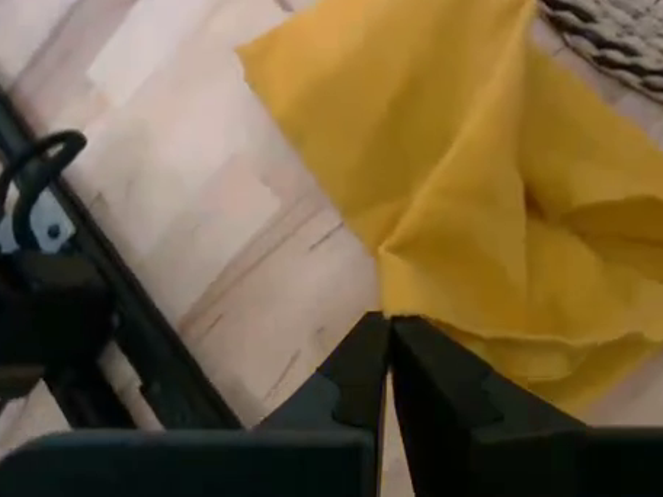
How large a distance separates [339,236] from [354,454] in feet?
0.663

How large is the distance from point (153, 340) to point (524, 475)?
23.8 centimetres

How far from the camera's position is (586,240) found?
0.187 metres

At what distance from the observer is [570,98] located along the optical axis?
18.9 cm

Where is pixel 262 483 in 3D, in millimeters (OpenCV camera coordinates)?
(-5, 17, 35)

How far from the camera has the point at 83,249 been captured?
251 mm

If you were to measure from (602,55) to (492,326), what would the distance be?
0.125 meters

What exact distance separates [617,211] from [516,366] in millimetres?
72

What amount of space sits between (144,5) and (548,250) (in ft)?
0.942

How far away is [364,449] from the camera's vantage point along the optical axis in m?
0.034

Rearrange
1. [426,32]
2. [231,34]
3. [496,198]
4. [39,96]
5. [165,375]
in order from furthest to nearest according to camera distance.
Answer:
[39,96] > [231,34] > [165,375] > [426,32] > [496,198]

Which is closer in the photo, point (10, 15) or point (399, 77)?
point (399, 77)

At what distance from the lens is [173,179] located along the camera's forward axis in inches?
11.00

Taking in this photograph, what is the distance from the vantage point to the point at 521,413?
0.059m

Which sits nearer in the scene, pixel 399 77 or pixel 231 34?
pixel 399 77

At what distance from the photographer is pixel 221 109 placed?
0.272 m

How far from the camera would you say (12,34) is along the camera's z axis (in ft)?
1.167

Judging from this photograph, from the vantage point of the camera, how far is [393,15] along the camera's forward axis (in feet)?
0.670

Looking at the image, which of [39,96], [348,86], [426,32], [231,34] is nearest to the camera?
[426,32]

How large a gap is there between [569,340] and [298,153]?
149mm

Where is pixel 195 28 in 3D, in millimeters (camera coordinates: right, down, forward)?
(-82, -134, 287)

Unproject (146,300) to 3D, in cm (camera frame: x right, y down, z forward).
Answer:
(-10.5, 2.9, 26.9)
